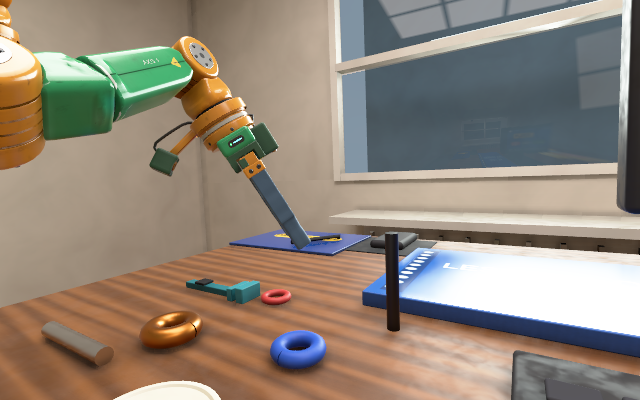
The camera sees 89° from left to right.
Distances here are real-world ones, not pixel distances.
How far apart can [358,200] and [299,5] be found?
4.748 ft

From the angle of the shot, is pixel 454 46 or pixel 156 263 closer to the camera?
pixel 454 46

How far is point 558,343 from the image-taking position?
44.7 cm

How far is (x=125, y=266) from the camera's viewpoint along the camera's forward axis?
2.441 metres

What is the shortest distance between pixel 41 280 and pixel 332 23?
2455 millimetres

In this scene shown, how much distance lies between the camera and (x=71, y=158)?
2142mm

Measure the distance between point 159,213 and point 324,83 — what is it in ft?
5.478

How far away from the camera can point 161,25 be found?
8.760 feet

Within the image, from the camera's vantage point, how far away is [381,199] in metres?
2.131

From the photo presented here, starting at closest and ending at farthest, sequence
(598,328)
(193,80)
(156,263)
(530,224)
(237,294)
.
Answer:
(193,80)
(598,328)
(237,294)
(530,224)
(156,263)

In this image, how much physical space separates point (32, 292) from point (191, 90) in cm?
236.0

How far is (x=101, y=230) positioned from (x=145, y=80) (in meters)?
2.460

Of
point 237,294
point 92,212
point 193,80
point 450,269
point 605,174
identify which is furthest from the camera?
point 92,212

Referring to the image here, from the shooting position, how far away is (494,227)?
146.8 cm

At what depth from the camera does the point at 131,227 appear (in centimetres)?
247.6

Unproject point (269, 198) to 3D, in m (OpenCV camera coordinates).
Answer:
(-0.055, -0.002, 0.356)

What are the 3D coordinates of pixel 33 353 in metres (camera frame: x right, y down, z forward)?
(-0.415, 0.222, 0.474)

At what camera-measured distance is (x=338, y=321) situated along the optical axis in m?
0.540

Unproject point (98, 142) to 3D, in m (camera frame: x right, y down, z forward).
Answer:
(-1.540, -0.400, 2.279)

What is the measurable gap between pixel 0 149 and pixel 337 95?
213.3 centimetres

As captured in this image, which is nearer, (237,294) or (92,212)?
(237,294)

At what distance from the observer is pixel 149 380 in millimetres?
399
